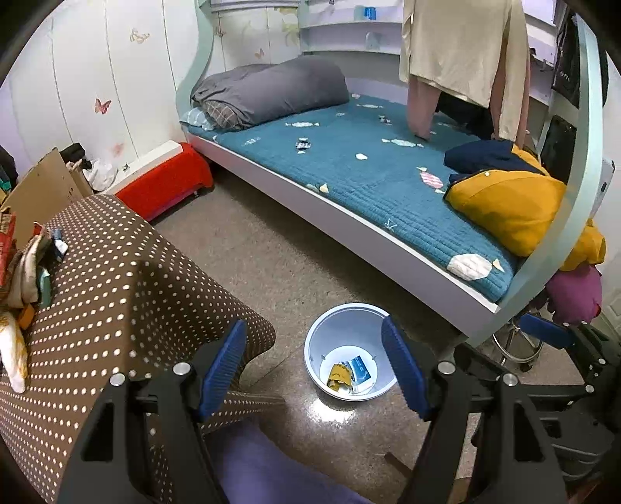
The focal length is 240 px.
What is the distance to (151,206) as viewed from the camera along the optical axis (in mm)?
1182

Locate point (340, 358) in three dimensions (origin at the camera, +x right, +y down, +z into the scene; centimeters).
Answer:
(9.1, 32.5, 73.7)

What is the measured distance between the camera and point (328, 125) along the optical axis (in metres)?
1.011

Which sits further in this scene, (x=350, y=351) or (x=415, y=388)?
(x=350, y=351)

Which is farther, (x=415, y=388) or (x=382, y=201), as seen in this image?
(x=382, y=201)

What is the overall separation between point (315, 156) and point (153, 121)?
4.162 ft

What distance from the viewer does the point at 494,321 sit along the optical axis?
394mm

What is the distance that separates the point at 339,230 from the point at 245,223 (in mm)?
691

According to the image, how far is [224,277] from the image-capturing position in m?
1.001

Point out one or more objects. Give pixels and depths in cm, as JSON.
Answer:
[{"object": "crumpled yellow packet", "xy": [336, 375], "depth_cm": 65.1}, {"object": "white bin", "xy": [342, 324], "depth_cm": 65.0}, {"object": "teal bed", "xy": [349, 202], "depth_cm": 60.9}, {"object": "red box", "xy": [163, 186], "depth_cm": 117.3}, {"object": "brown polka-dot cloth", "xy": [117, 291], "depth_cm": 12.3}, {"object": "yellow jacket", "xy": [512, 209], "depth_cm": 37.1}]

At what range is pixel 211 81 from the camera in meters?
1.113

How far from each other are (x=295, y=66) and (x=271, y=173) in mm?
891

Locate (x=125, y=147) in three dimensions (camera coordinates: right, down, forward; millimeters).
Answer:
(-1246, -740, 1093)

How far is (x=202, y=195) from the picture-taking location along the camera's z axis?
1433 mm

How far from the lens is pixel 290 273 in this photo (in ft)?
3.283

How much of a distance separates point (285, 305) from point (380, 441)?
0.605m

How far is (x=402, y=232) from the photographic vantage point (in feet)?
1.727

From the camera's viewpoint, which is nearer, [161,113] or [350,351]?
[350,351]
